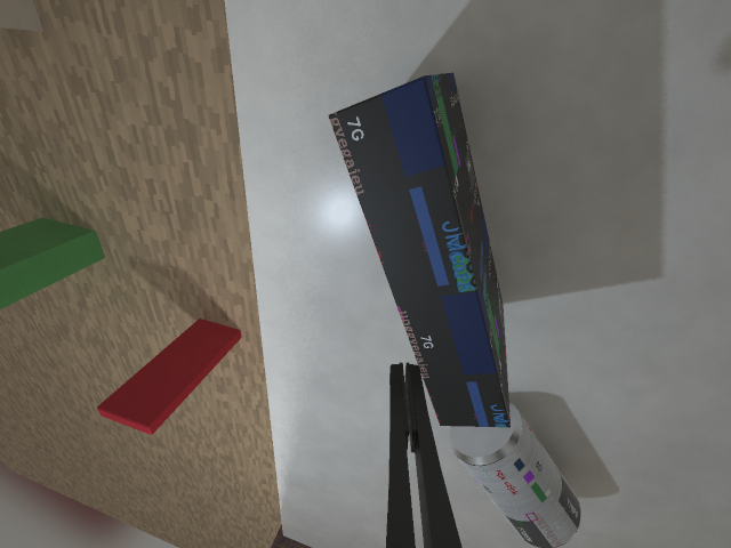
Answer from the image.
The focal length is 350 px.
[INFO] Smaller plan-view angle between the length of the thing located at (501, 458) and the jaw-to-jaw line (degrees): 54°
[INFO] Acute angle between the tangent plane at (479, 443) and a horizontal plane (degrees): 90°
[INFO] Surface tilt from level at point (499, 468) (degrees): 16°
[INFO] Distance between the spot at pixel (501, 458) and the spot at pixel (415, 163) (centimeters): 24.5 centimeters
